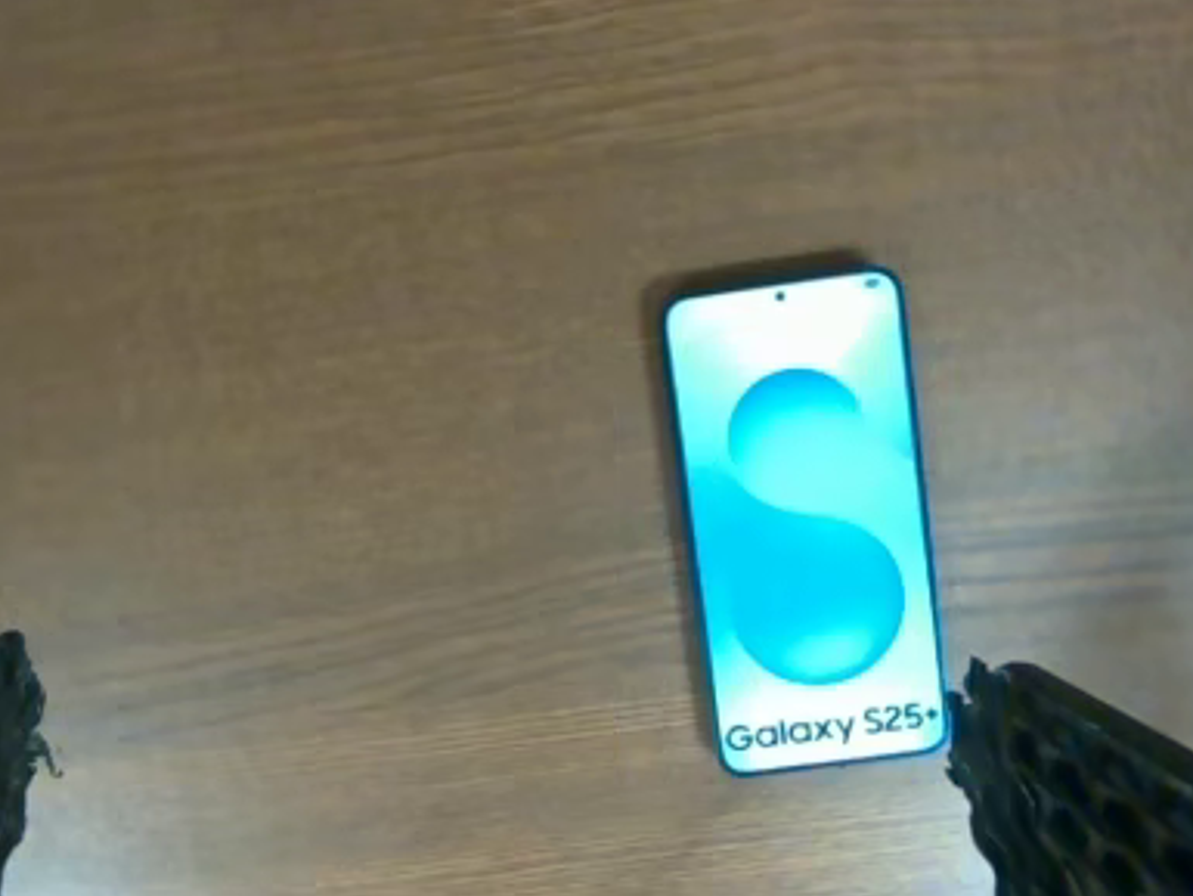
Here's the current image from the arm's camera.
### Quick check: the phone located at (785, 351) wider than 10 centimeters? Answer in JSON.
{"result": false}

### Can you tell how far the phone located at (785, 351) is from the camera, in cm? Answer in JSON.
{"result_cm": 31.4}

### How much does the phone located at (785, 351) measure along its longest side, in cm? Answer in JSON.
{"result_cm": 15.6}

